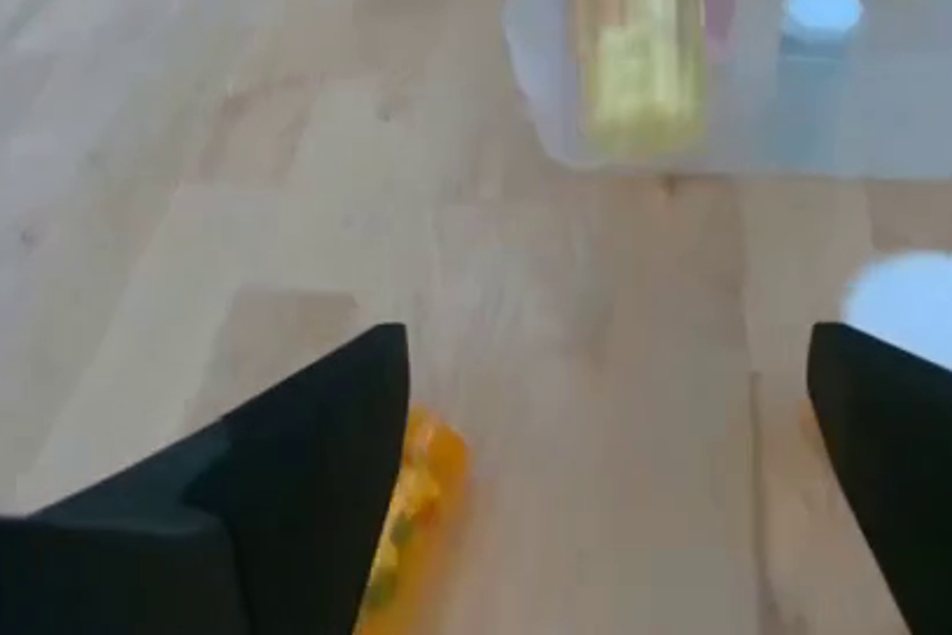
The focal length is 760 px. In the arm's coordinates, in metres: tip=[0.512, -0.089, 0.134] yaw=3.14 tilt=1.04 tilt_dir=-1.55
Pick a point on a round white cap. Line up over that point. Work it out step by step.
Round white cap: pixel (929, 302)
Where the gripper would land: (606, 598)
Offset right in the picture: about 0.082 m
Offset up in the picture: about 0.050 m
Picture right, in the arm's axes = (cos(yaw), sin(yaw)) = (cos(3.14), sin(3.14)) = (-1.000, 0.002)
Picture up, in the arm's axes = (-sin(yaw), cos(yaw)) = (-0.002, -1.000)
Move = offset right * picture right + offset up * picture up = 0.082 * (-1.000, 0.002) + 0.050 * (-0.002, -1.000) = (-0.082, -0.050) m
Target = tip + move = (0.512, -0.089) + (-0.082, -0.050) = (0.430, -0.139) m
Distance to move = sqrt((-0.082)^2 + (-0.050)^2) = 0.096 m
Lined up before the move (within 0.02 m)? 0.096 >= 0.02, so no
